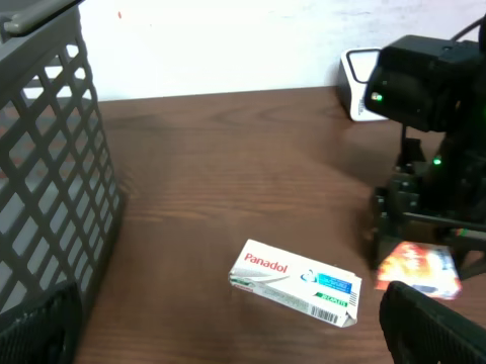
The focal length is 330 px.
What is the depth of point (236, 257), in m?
0.389
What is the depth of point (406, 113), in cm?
26.8
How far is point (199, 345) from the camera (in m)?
0.318
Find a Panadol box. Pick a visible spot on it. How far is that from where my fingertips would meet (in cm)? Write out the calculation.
Where the fingertips would meet: at (227, 298), depth ≈ 9.5 cm
Panadol box: at (314, 287), depth ≈ 32.8 cm
Forward = object depth - fingertip depth = 32.8 - 9.5 = 23.3 cm
Right of the fingertips ≈ 8.5 cm
Down from the fingertips ≈ 7.2 cm
Total distance = √(forward² + right² + down²) = √(23.3² + 8.5² + 7.2²) = 25.8 cm
